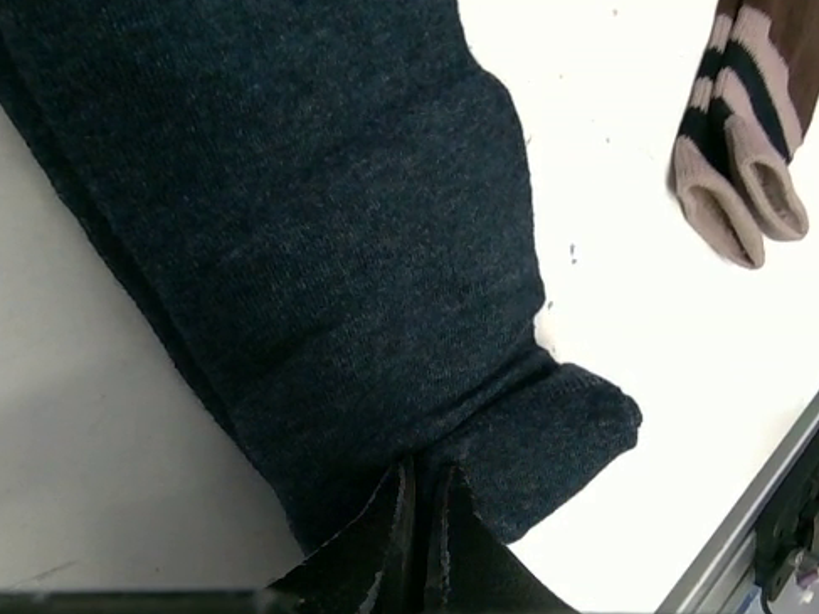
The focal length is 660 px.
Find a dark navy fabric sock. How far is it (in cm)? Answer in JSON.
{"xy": [295, 169], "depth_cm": 10.7}
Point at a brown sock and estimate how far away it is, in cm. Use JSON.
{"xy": [787, 37], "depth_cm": 22.5}
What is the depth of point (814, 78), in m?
0.252
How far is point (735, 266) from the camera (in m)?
0.263
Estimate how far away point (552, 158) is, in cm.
16.8
